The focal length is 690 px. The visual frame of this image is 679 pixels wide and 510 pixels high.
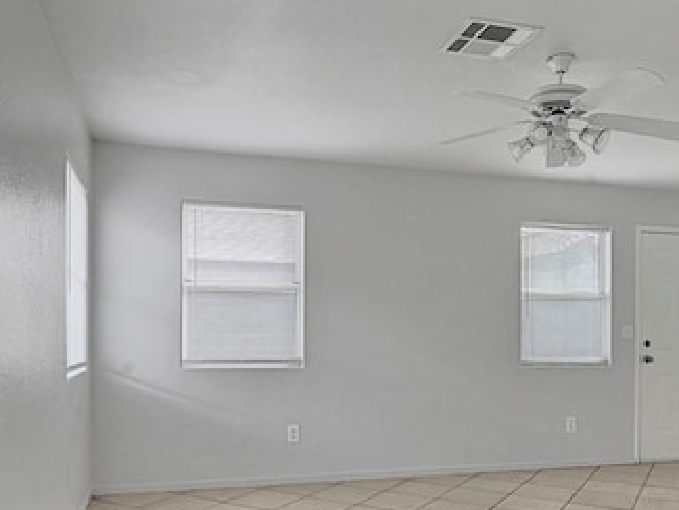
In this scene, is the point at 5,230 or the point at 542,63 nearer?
the point at 5,230

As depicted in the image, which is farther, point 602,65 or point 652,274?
point 652,274

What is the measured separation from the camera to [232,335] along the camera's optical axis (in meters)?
5.13

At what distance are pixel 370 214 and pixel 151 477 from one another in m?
2.58

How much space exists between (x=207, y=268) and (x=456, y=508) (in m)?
2.45

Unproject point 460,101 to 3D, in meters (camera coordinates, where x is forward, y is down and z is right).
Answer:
(4.00, -0.85, 0.69)

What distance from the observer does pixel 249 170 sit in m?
5.27

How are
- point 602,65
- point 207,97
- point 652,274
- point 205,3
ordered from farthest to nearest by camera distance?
point 652,274 → point 207,97 → point 602,65 → point 205,3

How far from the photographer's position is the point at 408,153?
5179 mm

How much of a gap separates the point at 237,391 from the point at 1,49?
323cm

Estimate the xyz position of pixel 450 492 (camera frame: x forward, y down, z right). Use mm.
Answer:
(4891, 1741, 812)

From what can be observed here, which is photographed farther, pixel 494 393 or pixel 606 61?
pixel 494 393

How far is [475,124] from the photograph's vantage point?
447 centimetres

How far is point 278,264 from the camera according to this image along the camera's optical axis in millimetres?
5280

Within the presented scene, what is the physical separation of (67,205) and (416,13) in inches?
82.9

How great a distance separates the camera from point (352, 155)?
17.2 ft

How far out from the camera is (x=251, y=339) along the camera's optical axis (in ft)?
17.0

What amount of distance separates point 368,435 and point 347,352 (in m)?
0.69

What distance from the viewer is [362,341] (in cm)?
537

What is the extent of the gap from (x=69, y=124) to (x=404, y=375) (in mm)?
3043

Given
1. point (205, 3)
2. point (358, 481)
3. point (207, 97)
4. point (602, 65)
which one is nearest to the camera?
point (205, 3)

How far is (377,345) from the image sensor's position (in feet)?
17.7

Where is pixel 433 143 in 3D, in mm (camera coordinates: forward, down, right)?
(4877, -755, 652)
